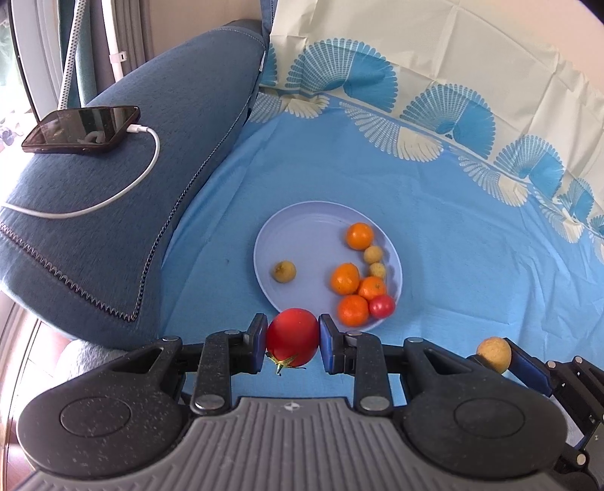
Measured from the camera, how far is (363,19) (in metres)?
0.435

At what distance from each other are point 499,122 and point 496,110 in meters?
0.035

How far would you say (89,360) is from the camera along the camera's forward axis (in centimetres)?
20.1

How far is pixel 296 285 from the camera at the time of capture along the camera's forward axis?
1.131ft

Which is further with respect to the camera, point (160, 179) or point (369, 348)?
point (160, 179)

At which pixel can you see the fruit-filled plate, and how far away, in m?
[302, 226], 0.388 m

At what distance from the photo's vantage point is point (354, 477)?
38 mm

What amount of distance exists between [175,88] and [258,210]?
22.1 centimetres

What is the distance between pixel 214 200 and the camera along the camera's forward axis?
0.399 m

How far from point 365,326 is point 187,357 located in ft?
0.840

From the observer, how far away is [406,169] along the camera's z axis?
1.679 feet

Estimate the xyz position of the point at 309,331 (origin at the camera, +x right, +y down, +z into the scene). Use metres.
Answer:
(0.007, 0.038, 0.129)

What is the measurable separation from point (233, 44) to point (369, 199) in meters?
0.418

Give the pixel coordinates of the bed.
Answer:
[453, 246]

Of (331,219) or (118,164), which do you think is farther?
(331,219)

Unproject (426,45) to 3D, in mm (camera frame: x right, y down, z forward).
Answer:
(295, -459, 445)

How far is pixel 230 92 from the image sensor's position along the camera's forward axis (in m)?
0.420

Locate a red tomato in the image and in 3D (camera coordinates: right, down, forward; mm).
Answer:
[291,337], at (-1, 39, 127)

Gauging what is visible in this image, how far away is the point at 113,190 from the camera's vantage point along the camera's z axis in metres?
0.220

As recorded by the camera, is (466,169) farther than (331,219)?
Yes
